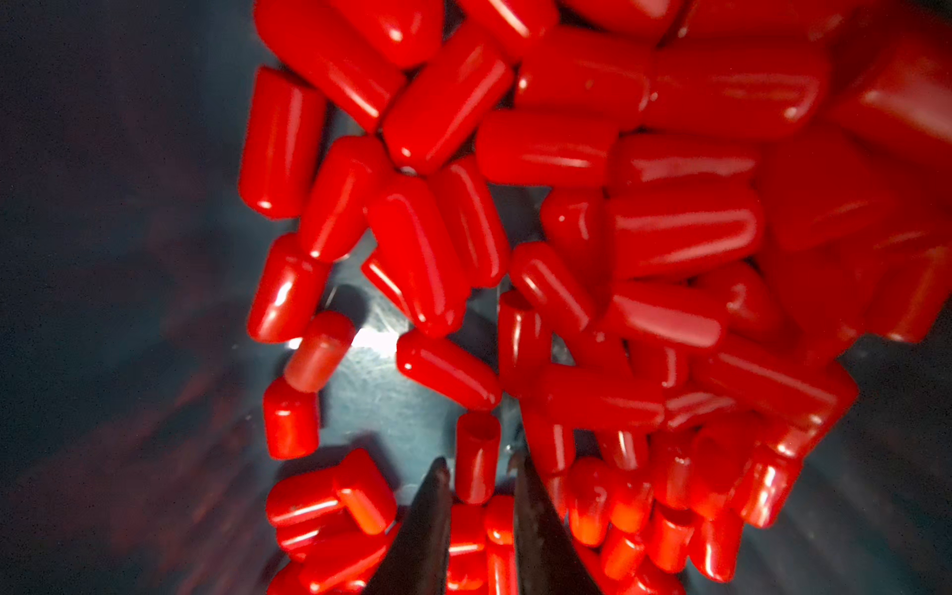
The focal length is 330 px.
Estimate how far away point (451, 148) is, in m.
0.056
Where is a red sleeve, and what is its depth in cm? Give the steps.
Position in the image: (476, 442)
Endpoints: (456, 456), (498, 458)
Apparent size = √((498 - 456)² + (458 - 456)²) = 42 px
Physical size ≈ 1.1 cm
Distance from the camera = focal length × physical size / apparent size = 330 × 1.1 / 42 = 8.6 cm
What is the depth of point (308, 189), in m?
0.062
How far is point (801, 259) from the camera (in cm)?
6.1
